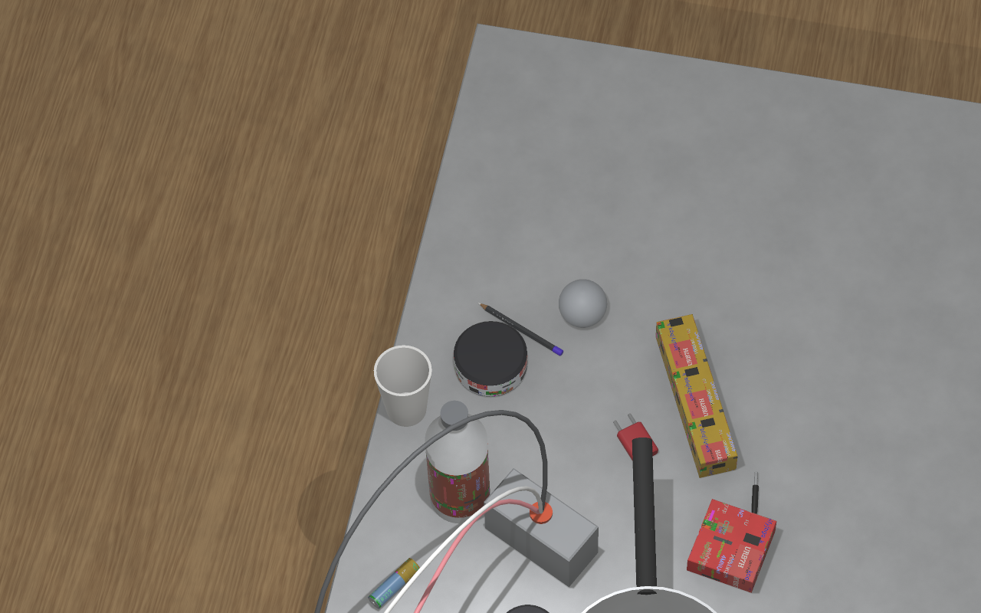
1. At what distance from the camera does the plug at 755,494 appear?
(A) 3.26 m
(B) 1.70 m
A
2. Tell me the distance between the camera and the surface at 810,348.
(A) 2.02 m
(B) 3.36 m
B
3. What's the range from the camera to the cup at 404,383?
(A) 2.04 m
(B) 3.33 m
(C) 1.25 m
B
4. Estimate how far from the lens the box at 731,545 is.
(A) 3.21 m
(B) 1.51 m
(C) 6.81 m
A
5. Tell me the distance between the camera and the surface at 566,511.
(A) 6.49 m
(B) 13.21 m
(C) 3.19 m
C
6. How far from the plug at 755,494 is the box at 731,545?
(A) 0.21 m
(B) 0.13 m
(C) 0.08 m
C
7. Need depth of the surface at 679,601 from the camera.
(A) 1.19 m
(B) 3.10 m
(C) 1.92 m
(D) 5.01 m
B
